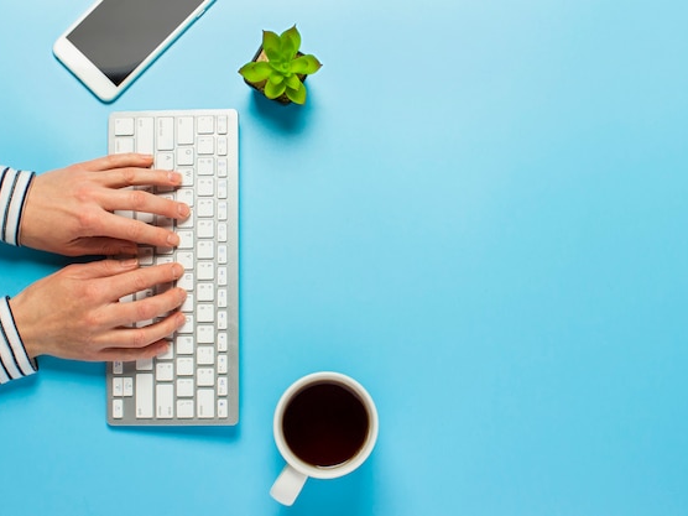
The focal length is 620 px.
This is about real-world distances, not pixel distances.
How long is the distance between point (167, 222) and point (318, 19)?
1.02 ft

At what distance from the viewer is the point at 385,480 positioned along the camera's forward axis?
761mm

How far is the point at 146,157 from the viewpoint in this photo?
73 centimetres

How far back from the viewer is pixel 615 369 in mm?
784

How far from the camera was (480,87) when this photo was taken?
30.7 inches

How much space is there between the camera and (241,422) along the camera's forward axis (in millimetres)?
753

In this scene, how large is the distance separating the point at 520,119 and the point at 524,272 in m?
0.19

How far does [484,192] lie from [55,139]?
0.53m

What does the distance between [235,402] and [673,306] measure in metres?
0.56

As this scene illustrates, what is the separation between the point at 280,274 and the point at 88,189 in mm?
240

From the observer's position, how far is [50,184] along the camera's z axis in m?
0.71

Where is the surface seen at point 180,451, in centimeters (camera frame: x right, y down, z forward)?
(-20, 23, 75)

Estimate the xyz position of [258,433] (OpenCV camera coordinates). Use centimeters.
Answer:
(-10, 21, 75)

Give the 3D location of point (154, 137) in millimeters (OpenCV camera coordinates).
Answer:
(-226, -142, 737)

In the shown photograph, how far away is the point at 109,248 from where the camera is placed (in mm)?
726

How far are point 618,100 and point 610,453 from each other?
1.44 ft

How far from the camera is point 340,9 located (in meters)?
0.77

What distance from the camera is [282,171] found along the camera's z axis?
77cm
